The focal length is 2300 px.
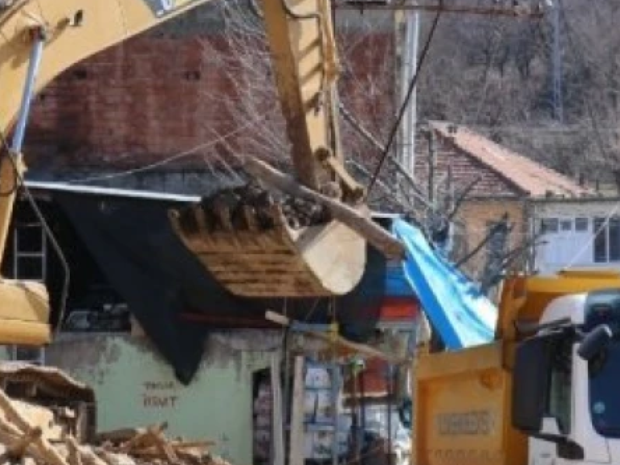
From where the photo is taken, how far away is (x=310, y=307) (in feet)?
78.4

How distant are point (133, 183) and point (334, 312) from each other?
965 cm

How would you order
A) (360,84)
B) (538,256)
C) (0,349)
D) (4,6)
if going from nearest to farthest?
(4,6)
(0,349)
(360,84)
(538,256)

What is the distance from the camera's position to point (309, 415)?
1027 inches

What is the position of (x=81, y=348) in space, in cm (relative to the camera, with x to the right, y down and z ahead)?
(-246, 125, 2468)

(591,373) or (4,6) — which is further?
(4,6)

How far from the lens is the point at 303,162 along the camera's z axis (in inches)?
828

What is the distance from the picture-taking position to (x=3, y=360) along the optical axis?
20157 mm

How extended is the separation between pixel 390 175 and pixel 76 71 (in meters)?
5.00

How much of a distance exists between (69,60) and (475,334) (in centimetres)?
607

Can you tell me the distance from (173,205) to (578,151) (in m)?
54.7

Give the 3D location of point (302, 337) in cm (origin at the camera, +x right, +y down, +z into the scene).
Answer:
(-8, 103, 2270)

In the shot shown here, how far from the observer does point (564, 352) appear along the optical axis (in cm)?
1422

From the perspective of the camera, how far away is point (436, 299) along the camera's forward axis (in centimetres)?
2348

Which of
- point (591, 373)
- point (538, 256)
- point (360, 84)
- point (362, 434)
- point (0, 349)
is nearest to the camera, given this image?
point (591, 373)

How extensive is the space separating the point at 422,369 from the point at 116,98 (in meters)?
16.2

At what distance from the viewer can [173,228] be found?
2093 cm

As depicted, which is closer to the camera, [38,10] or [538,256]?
[38,10]

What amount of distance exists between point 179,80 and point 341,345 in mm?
12080

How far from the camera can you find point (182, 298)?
80.8 ft

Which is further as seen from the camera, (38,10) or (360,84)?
(360,84)

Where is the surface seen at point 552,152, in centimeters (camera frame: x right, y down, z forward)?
(823, -270, 7870)

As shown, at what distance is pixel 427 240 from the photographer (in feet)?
83.8
